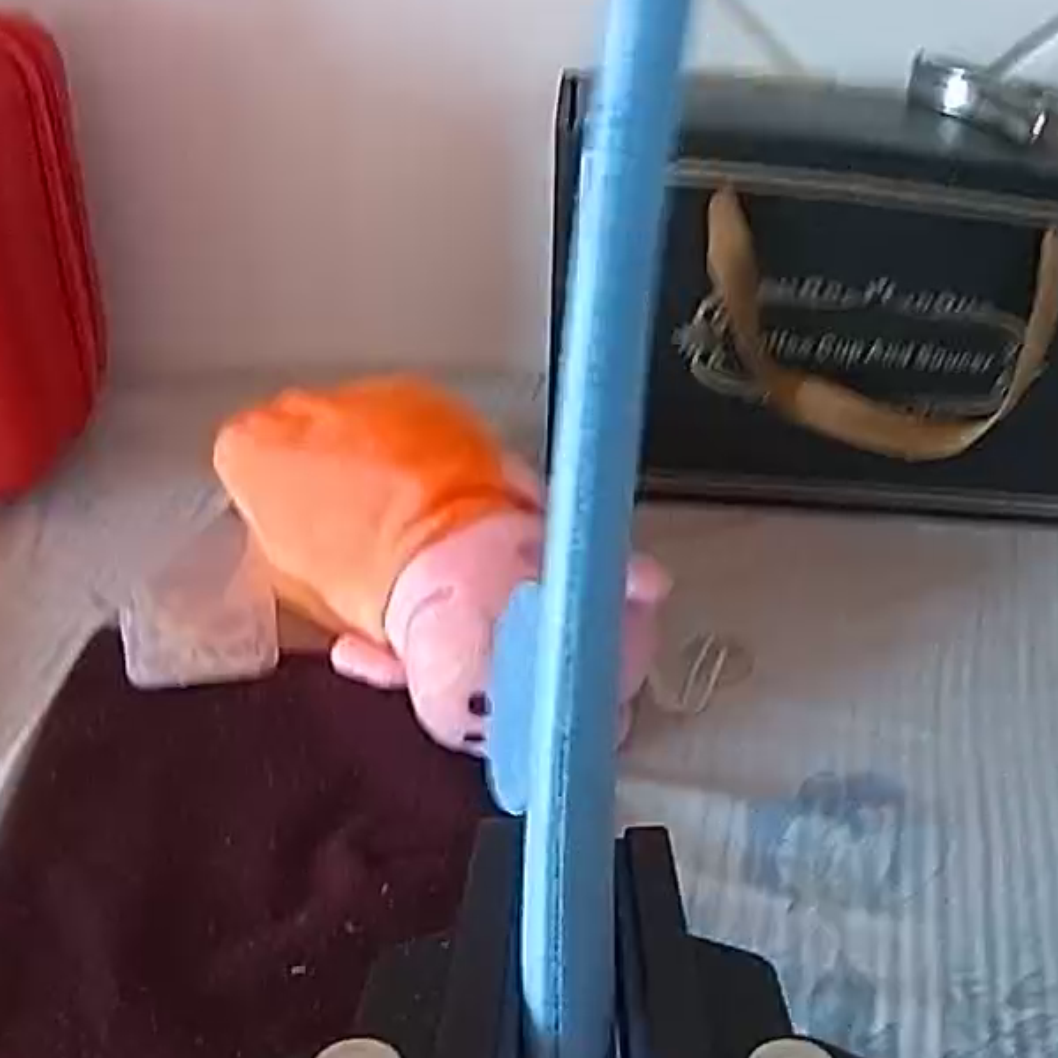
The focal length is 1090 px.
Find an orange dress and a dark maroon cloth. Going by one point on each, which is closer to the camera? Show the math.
Orange dress: at (354, 479), depth ~ 39.5 cm
Dark maroon cloth: at (207, 862), depth ~ 33.5 cm
Comparison: 33.5 < 39.5
Closer to the camera: dark maroon cloth
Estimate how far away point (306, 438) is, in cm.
40.5
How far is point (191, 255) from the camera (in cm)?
55.7
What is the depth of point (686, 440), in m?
0.494
